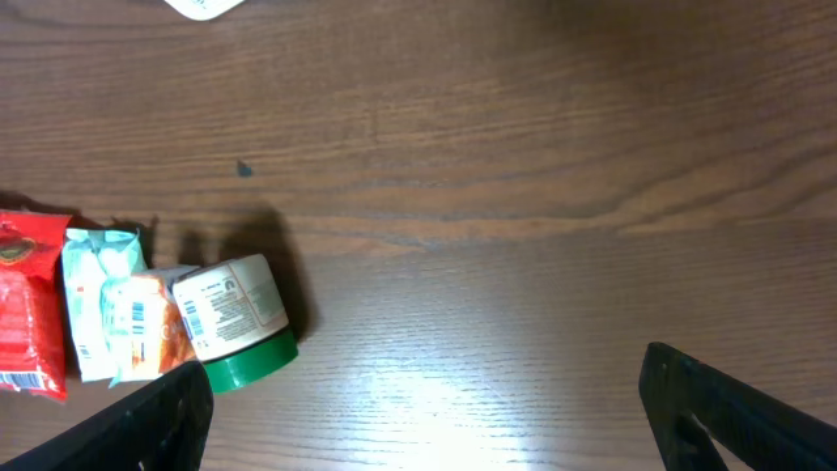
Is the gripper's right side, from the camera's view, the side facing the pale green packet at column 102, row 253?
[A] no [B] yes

A

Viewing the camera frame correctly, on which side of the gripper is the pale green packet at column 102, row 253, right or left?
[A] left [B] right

A

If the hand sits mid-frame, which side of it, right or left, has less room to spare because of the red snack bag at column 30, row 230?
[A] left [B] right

A

